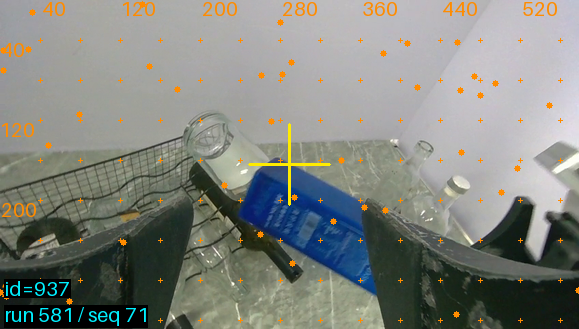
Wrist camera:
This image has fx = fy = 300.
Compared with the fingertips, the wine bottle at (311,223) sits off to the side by 3 centimeters to the right.
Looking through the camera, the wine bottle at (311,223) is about 28 centimeters away.
